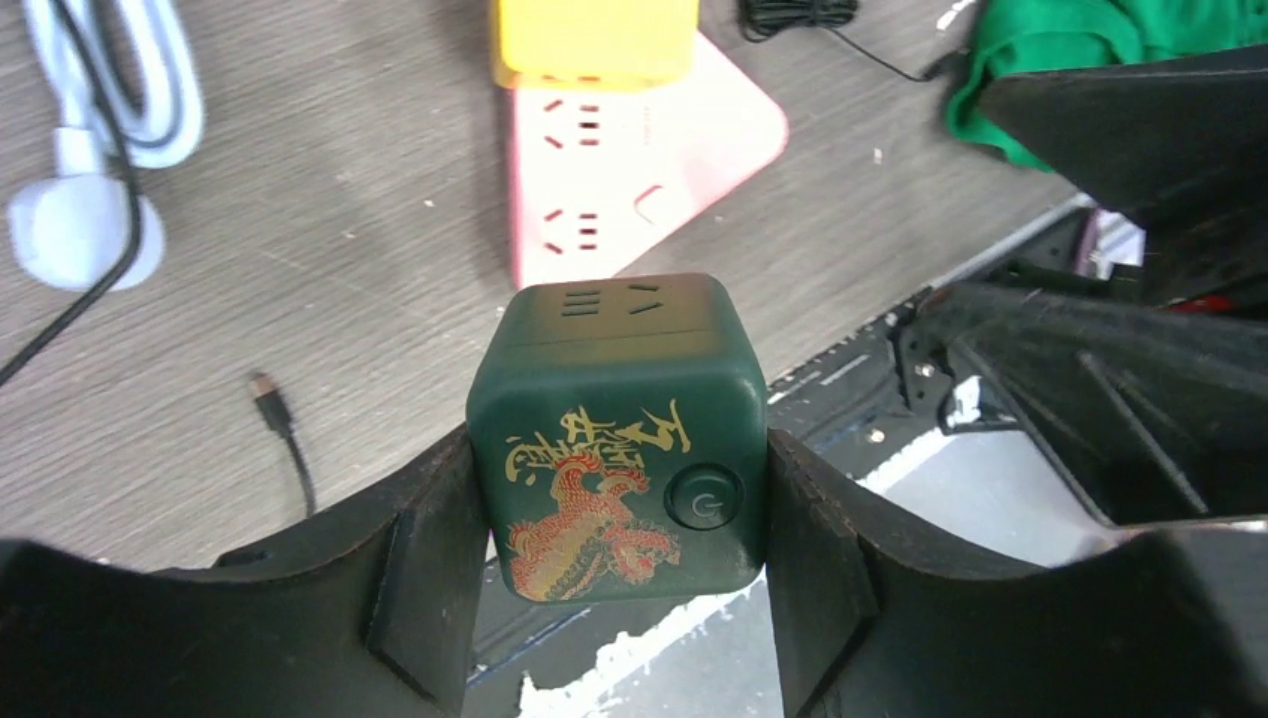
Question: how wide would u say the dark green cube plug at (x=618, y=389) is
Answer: 0.055 m

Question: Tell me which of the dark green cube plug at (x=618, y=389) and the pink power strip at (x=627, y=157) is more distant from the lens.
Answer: the pink power strip

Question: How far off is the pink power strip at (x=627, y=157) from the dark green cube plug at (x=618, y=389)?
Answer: 0.168 m

